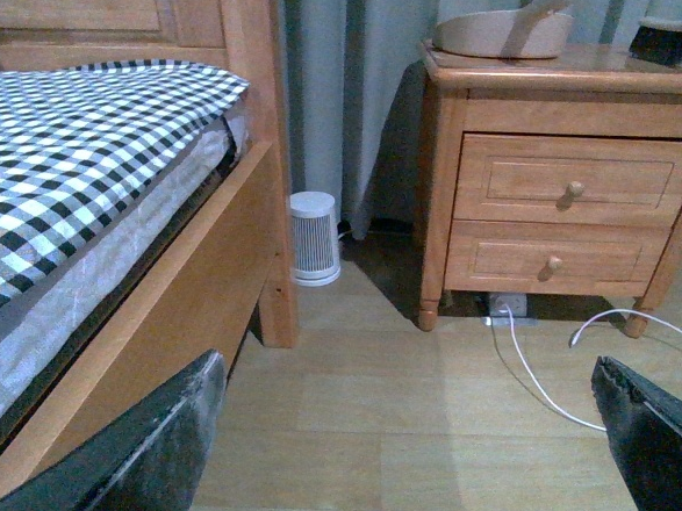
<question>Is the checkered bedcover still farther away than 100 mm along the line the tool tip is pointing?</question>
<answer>yes</answer>
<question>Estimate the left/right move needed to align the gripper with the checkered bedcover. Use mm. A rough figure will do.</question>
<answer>left by 222 mm</answer>
